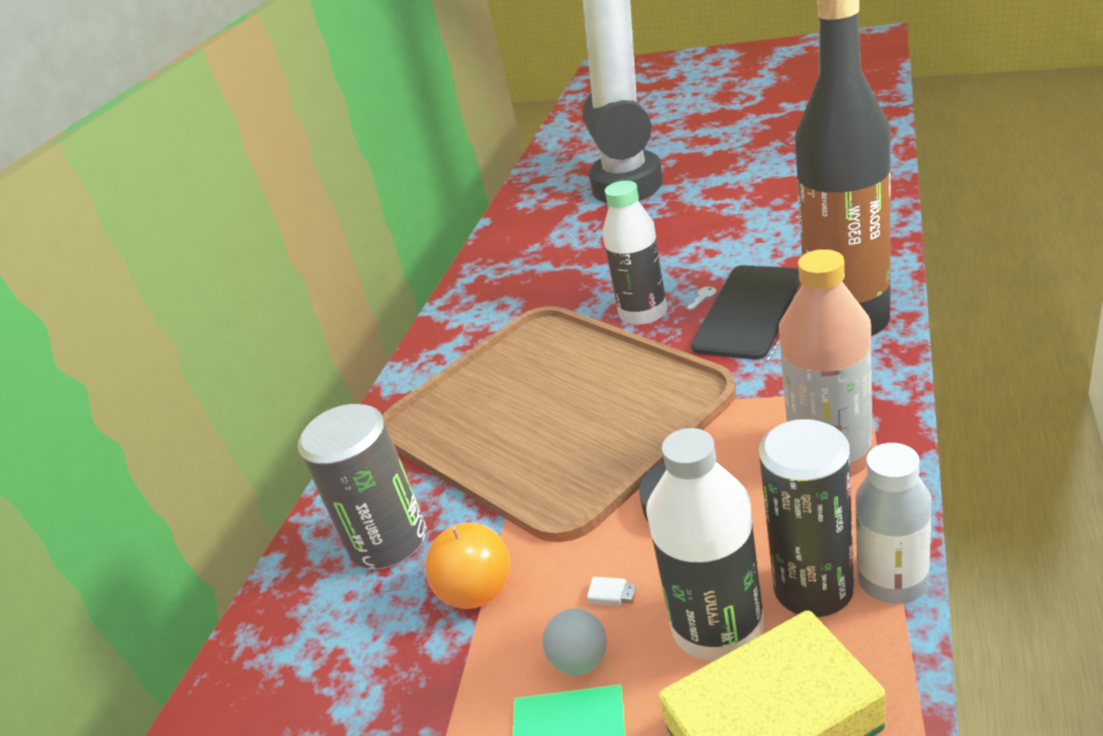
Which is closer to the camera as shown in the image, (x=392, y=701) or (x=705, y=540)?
(x=705, y=540)

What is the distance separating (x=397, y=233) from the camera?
1332 mm

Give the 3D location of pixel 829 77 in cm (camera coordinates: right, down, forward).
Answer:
(21.9, -22.9, 74.0)

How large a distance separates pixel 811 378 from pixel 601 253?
452 millimetres

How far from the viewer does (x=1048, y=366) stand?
1882 millimetres

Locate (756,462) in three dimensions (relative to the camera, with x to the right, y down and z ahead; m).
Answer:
(0.164, 0.076, 0.754)

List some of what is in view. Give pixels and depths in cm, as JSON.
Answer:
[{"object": "bottle", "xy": [705, 549], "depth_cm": 55.1}, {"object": "can", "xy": [363, 485], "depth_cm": 69.2}]

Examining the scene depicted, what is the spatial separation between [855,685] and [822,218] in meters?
0.404

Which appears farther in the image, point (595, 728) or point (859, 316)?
point (859, 316)

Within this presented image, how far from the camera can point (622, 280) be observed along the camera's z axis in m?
0.922

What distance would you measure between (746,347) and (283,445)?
1.774 ft

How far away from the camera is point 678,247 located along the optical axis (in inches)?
41.55

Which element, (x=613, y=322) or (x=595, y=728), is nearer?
(x=595, y=728)

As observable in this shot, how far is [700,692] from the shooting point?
555 millimetres

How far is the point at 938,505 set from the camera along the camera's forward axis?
2.230ft

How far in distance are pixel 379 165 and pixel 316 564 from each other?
0.681 meters

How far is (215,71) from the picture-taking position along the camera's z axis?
0.969m

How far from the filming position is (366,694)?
2.134ft
